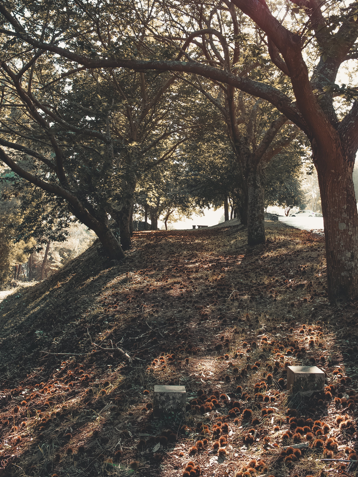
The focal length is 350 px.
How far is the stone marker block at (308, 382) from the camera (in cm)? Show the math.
Opposite edges: (286, 380), (324, 380)
Actual size ≈ 38.1 cm
Apparent size = 324 - 286 = 38 px
Distance = focal length · actual size / apparent size = 350 · 38.1 / 38 = 350.9 cm
